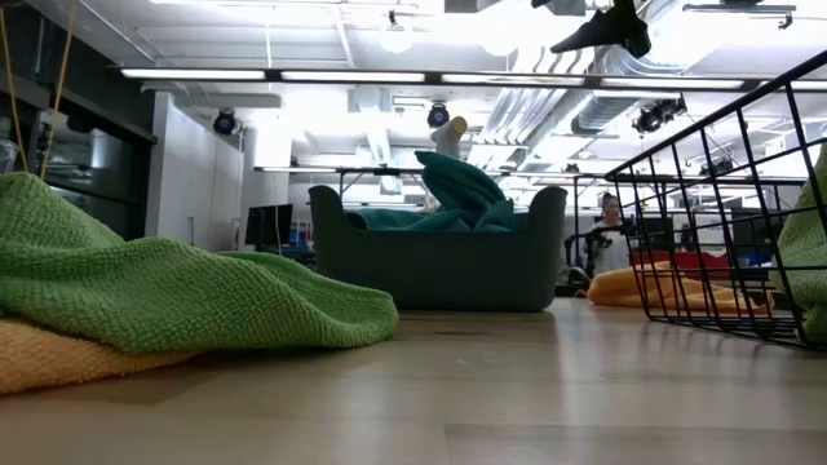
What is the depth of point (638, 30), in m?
0.465
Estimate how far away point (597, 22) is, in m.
0.481
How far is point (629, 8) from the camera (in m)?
0.469
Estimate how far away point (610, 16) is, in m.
0.481
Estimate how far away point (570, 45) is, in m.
0.483
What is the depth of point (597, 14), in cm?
48.9
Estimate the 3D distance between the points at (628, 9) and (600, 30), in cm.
3.9
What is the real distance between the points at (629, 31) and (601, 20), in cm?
3.9
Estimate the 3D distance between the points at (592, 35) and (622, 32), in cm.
3.8
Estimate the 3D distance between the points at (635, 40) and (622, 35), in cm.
1.8
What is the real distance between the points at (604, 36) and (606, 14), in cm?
3.9
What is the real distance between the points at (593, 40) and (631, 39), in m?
0.041
